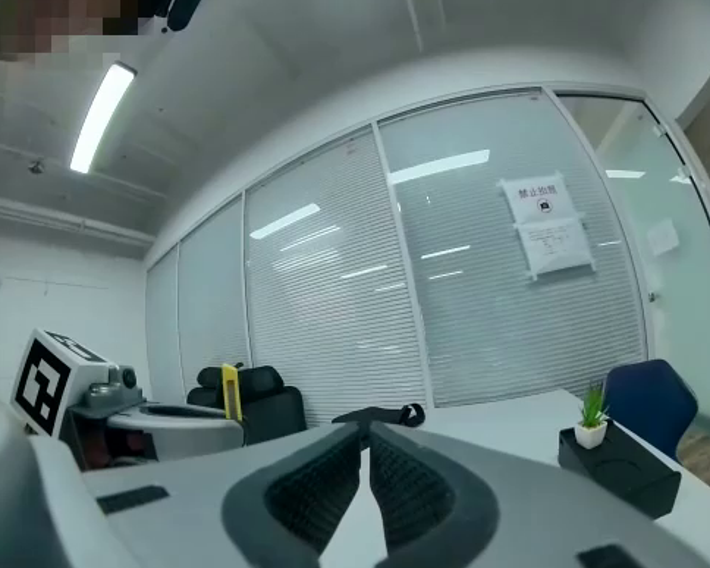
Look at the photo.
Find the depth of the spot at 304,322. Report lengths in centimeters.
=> about 117.9 centimeters
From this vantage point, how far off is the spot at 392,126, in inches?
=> about 47.2 inches
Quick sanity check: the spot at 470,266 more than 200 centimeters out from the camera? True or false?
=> false
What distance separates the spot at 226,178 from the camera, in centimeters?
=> about 178.3 centimeters
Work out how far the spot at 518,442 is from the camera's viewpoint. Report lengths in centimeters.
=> about 40.7 centimeters
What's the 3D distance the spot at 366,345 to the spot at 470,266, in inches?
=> about 23.5 inches
